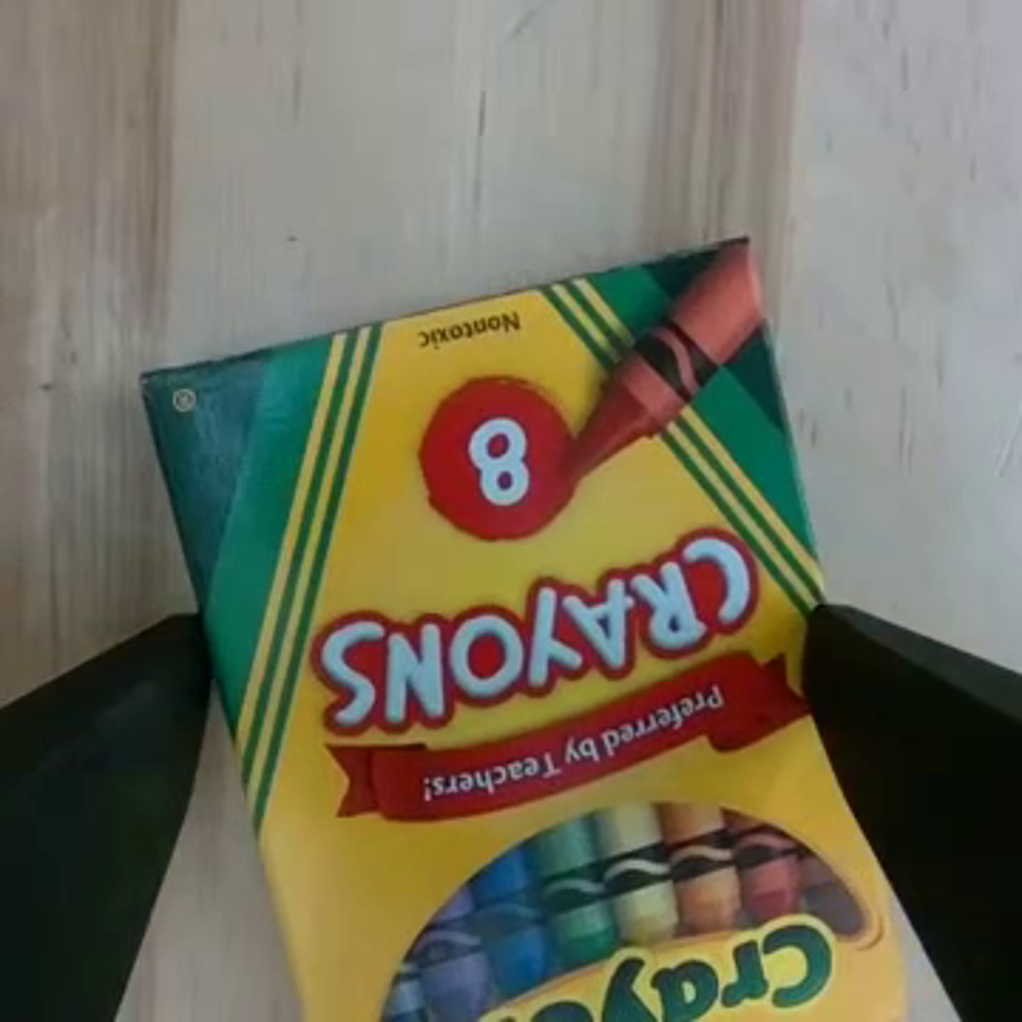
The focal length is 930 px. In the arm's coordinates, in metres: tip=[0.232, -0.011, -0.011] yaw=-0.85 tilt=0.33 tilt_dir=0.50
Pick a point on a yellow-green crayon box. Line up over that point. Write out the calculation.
Yellow-green crayon box: pixel (563, 838)
Where the gripper would land: (531, 663)
Error right in the image ≈ 0.002 m
Error up in the image ≈ -0.016 m
Image right, in the arm's axes = (cos(yaw), sin(yaw)) = (cos(-0.85), sin(-0.85)) = (0.660, -0.751)
Image up, in the arm's axes = (-sin(yaw), cos(yaw)) = (0.751, 0.660)
Move = error right * image right + error up * image up = 0.002 * (0.660, -0.751) + (-0.016) * (0.751, 0.660) = (-0.011, -0.012) m
Goal = tip + move = (0.232, -0.011) + (-0.011, -0.012) = (0.221, -0.023) m
Length of the move = sqrt((-0.011)^2 + (-0.012)^2) = 0.016 m
Lined up already (within 0.02 m)? 0.016 < 0.02, so yes
